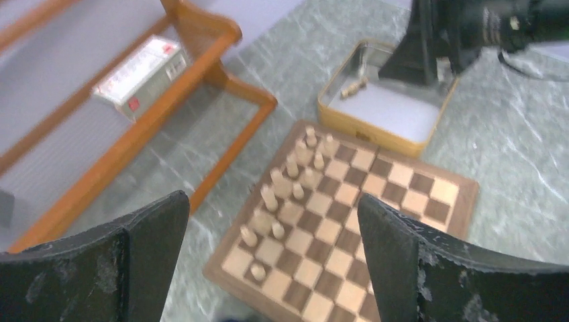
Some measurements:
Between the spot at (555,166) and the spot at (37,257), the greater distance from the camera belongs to the spot at (555,166).
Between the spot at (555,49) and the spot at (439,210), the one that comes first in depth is the spot at (439,210).
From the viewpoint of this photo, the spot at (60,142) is 37.2 centimeters away.
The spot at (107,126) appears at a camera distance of 37.9 centimeters.
